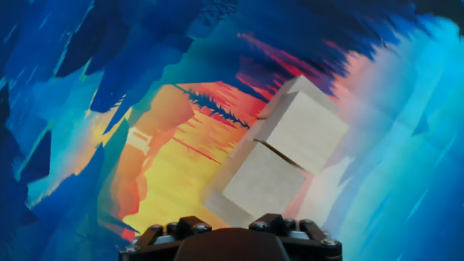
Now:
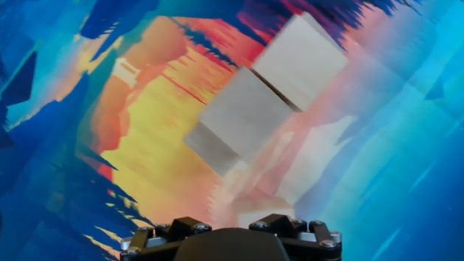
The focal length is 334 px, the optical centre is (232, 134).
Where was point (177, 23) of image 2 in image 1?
[182, 89]
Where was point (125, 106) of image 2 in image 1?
[141, 171]
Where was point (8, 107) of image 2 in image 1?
[28, 185]
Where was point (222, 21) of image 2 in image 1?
[223, 83]
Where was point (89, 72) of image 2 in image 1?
[103, 144]
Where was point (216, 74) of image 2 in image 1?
[223, 132]
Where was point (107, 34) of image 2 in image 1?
[117, 107]
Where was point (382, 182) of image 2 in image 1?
[382, 214]
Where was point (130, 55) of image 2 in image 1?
[141, 124]
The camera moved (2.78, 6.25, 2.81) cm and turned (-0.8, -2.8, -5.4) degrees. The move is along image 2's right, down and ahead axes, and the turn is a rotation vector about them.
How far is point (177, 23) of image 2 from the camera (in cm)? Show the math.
In image 1: (182, 89)
Lens distortion: small
With the camera's turn undone = (182, 89) rotated by (0.8, 2.8, 5.4) degrees = (203, 81)
Parallax in y = 81 − 23 = 58 px
Pixels from centre = 81 − 134 = -53 px
Depth = (focal length × move down − pixels from centre × move ahead) / parallax = (334 × 6.25 − (-53) × 2.81) / 58 = (2087.5 − (-148.93)) / 58 = 2236.43 / 58 = 38.6 cm
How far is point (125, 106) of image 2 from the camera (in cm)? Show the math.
In image 1: (141, 171)
Lens distortion: small
With the camera's turn undone = (141, 171) rotated by (0.8, 2.8, 5.4) degrees = (156, 158)
Parallax in y = 158 − 106 = 52 px
Pixels from centre = 158 − 134 = 24 px
Depth = (focal length × move down − pixels from centre × move ahead) / parallax = (334 × 6.25 − 24 × 2.81) / 52 = (2087.5 − 67.44) / 52 = 2020.06 / 52 = 38.8 cm
